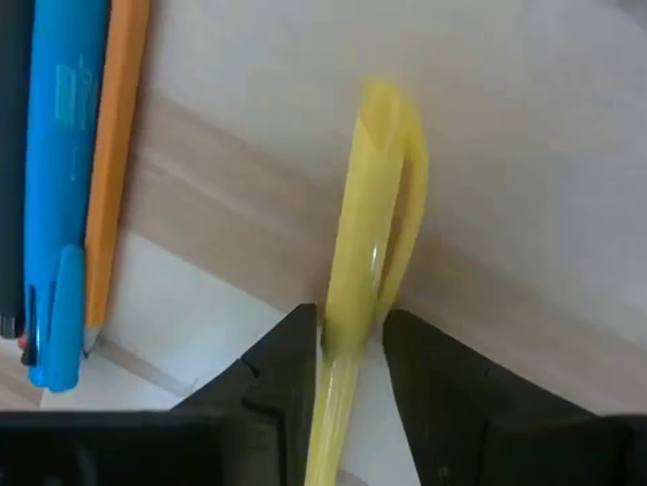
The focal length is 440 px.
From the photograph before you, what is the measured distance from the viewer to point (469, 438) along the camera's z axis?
0.065 meters

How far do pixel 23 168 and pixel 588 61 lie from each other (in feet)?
0.397

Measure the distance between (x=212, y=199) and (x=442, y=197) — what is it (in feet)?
0.172

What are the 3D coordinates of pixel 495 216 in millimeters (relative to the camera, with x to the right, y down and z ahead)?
(37, -6, 95)

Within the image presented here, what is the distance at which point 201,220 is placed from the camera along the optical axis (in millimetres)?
105

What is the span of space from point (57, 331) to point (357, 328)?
7.5cm

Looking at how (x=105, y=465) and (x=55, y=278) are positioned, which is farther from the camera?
(x=55, y=278)

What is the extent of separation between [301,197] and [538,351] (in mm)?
66

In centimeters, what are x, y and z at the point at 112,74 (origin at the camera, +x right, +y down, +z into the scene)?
(-4.5, -3.6, 9.2)

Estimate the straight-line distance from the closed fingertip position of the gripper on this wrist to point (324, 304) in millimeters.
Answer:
9

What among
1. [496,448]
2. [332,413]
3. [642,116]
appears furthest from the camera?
[332,413]

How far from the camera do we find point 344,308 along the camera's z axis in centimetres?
9.9

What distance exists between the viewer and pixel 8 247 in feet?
0.347

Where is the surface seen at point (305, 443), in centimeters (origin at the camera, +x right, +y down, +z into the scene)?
(-0.3, 3.7, 8.1)

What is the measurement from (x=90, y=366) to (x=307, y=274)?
72 millimetres

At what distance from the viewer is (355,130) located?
9.2 cm

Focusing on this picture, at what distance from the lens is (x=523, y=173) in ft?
0.299

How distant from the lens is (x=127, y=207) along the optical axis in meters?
0.107

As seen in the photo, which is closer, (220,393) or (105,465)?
(105,465)

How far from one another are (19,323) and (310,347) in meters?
0.083

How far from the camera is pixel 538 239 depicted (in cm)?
9.5

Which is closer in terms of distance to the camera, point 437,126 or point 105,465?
point 105,465

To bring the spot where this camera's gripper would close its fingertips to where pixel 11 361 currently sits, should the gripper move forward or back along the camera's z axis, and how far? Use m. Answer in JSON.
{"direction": "forward", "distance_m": 0.019}

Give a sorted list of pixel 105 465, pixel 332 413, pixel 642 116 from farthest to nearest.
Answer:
1. pixel 332 413
2. pixel 642 116
3. pixel 105 465

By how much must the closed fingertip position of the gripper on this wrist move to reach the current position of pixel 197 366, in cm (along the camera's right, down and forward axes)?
(-4.2, 1.4, 1.0)

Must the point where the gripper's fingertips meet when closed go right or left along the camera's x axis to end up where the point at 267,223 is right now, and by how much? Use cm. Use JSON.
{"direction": "left", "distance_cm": 2.1}

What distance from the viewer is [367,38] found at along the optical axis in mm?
88
